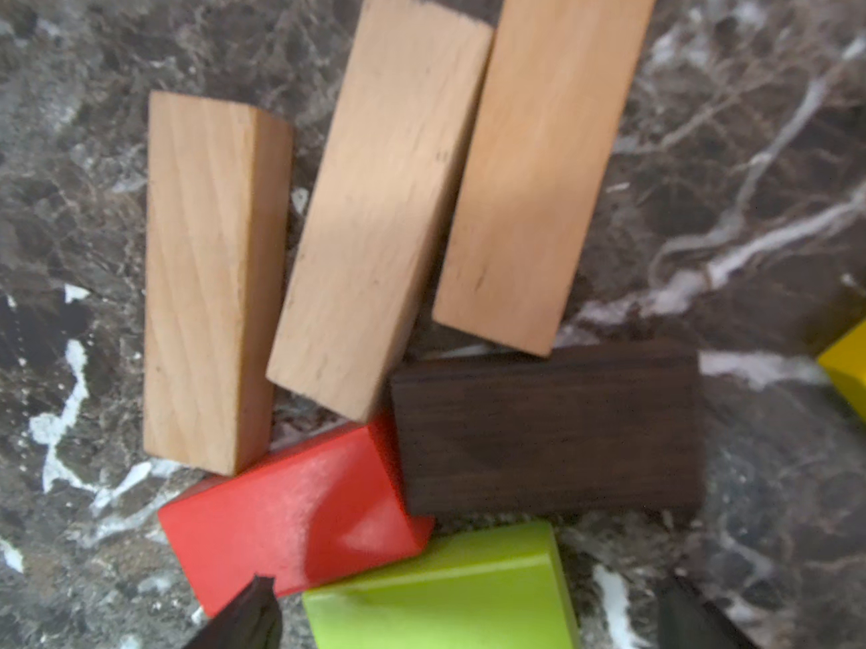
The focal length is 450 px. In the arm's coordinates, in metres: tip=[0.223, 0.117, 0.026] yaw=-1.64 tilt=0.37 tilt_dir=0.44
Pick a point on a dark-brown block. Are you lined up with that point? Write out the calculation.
Dark-brown block: pixel (551, 427)
Spot straight below the gripper: (470, 595)
Gap right in the image: about 0.017 m
Gap up in the image: about 0.036 m
Image right, in the arm's axes = (cos(yaw), sin(yaw)) = (cos(-1.64), sin(-1.64)) = (-0.069, -0.998)
Image up, in the arm's axes = (-sin(yaw), cos(yaw)) = (0.998, -0.069)
Move = gap right * image right + gap up * image up = 0.017 * (-0.069, -0.998) + 0.036 * (0.998, -0.069) = (0.035, -0.019) m
New position = tip + move = (0.223, 0.117) + (0.035, -0.019) = (0.258, 0.098) m
Length of the move = sqrt(0.035^2 + (-0.019)^2) = 0.040 m
Lined up (within 0.02 m)? 0.040 >= 0.02, so no
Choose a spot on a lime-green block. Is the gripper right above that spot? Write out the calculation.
Lime-green block: pixel (445, 619)
Spot straight below the gripper: (470, 595)
Gap right in the image: about -0.006 m
Gap up in the image: about -0.006 m
Image right, in the arm's axes = (cos(yaw), sin(yaw)) = (cos(-1.64), sin(-1.64)) = (-0.069, -0.998)
Image up, in the arm's axes = (-sin(yaw), cos(yaw)) = (0.998, -0.069)
Move = gap right * image right + gap up * image up = -0.006 * (-0.069, -0.998) + (-0.006) * (0.998, -0.069) = (-0.006, 0.006) m
New position = tip + move = (0.223, 0.117) + (-0.006, 0.006) = (0.217, 0.123) m
Length of the move = sqrt((-0.006)^2 + 0.006^2) = 0.008 m
Lined up (within 0.02 m)? 0.008 < 0.02, so yes
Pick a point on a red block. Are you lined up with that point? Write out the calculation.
Red block: pixel (293, 513)
Spot straight below the gripper: (470, 595)
Gap right in the image: about -0.040 m
Gap up in the image: about 0.014 m
Image right, in the arm's axes = (cos(yaw), sin(yaw)) = (cos(-1.64), sin(-1.64)) = (-0.069, -0.998)
Image up, in the arm's axes = (-sin(yaw), cos(yaw)) = (0.998, -0.069)
Move = gap right * image right + gap up * image up = -0.040 * (-0.069, -0.998) + 0.014 * (0.998, -0.069) = (0.017, 0.039) m
New position = tip + move = (0.223, 0.117) + (0.017, 0.039) = (0.240, 0.156) m
Length of the move = sqrt(0.017^2 + 0.039^2) = 0.043 m
Lined up (within 0.02 m)? 0.043 >= 0.02, so no
